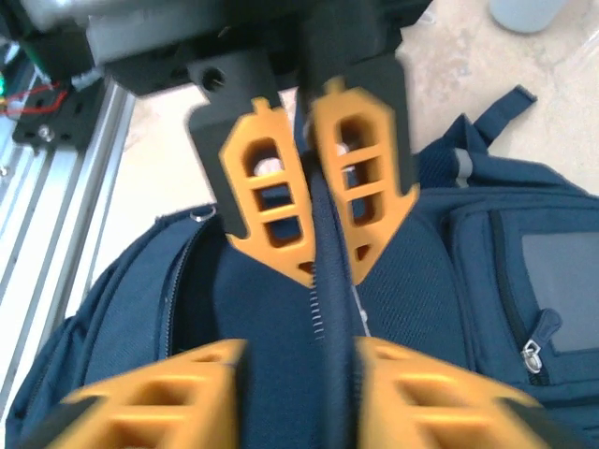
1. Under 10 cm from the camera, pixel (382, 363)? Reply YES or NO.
YES
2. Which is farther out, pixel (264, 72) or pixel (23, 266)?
pixel (23, 266)
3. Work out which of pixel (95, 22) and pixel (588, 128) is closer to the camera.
pixel (95, 22)
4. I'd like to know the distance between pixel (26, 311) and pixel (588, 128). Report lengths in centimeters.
around 56.0 cm
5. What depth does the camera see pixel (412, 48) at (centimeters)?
around 42.0 cm
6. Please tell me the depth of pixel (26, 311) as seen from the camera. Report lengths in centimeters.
around 29.9 cm
